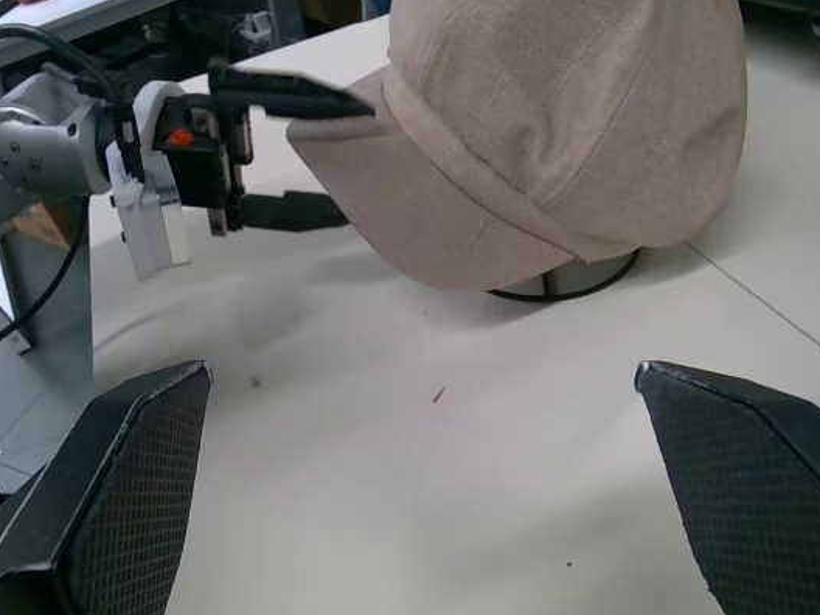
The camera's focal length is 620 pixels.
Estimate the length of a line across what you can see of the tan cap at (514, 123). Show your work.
Real span ~ 22.1 cm
Edge pixels: (294, 123), (744, 123)
Span in pixels = 744 - 294 = 450 px
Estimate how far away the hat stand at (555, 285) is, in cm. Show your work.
Real span ~ 8.1 cm
Edge pixels: (508, 299), (637, 262)
Span in pixels = sqrt((637 - 508)**2 + (299 - 262)**2) = 134 px
Distance from the camera = focal length * real span / span in pixels = 620 * 8.1 / 134 = 37.5 cm
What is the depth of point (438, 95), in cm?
28.3
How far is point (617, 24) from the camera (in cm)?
25.7
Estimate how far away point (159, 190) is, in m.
0.312
